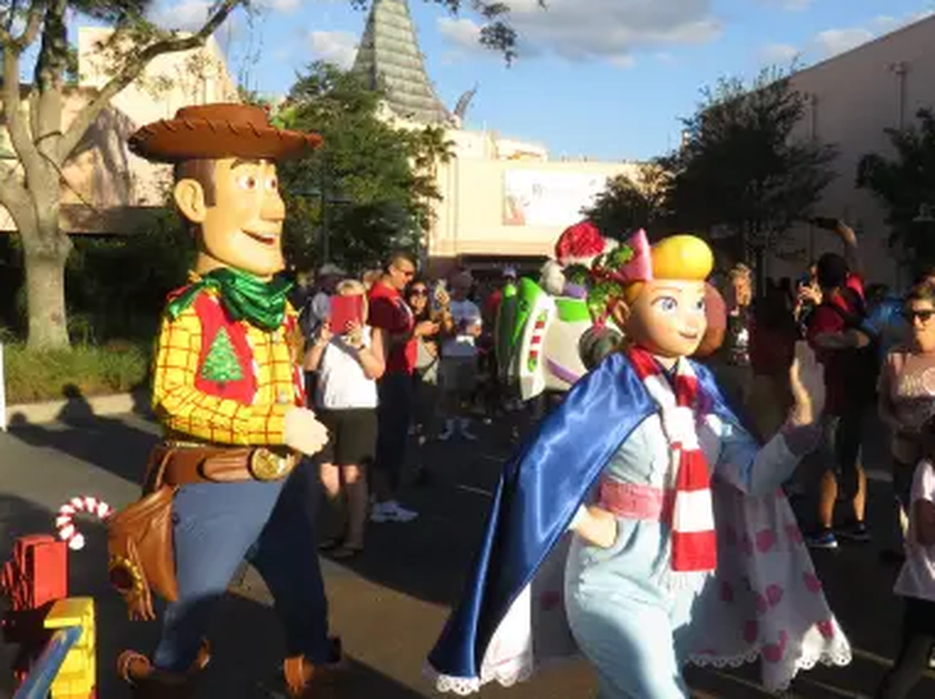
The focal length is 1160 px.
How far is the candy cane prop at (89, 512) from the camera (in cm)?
315.6
